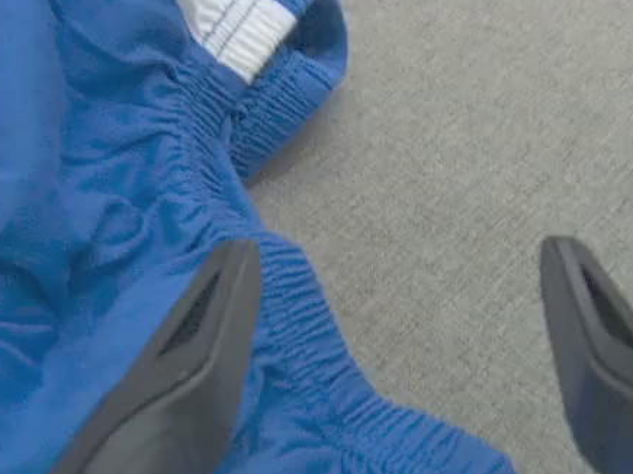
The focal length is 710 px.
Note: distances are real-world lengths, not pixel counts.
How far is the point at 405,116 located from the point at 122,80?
0.10 m

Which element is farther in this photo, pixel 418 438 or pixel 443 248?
pixel 443 248

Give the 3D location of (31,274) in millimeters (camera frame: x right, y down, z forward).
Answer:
(-55, 7, 142)

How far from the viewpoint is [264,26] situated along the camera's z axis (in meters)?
0.20

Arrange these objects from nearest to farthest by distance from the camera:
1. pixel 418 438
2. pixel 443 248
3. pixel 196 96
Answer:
1. pixel 418 438
2. pixel 196 96
3. pixel 443 248

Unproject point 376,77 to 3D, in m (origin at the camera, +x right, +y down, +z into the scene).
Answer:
(0.022, -0.058, 0.253)

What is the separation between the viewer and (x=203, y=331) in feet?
0.29

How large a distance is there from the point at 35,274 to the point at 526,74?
0.624 feet

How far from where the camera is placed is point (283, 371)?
15.3 cm

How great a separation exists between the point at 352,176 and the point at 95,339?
10.8cm

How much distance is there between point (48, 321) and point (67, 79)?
6.0cm

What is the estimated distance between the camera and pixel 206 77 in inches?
7.34

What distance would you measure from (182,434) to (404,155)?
0.540 ft

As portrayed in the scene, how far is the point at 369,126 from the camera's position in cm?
23.8

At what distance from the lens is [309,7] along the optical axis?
0.22 m

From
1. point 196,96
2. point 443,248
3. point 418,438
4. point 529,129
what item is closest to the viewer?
point 418,438

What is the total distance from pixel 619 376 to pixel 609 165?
0.577 feet

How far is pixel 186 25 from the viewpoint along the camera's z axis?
7.23 inches

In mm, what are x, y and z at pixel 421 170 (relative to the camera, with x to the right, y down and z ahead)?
(35, -22, 229)

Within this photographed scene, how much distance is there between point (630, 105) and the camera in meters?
0.25

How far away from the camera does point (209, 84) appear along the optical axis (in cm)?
18.7

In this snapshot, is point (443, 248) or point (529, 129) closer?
point (443, 248)
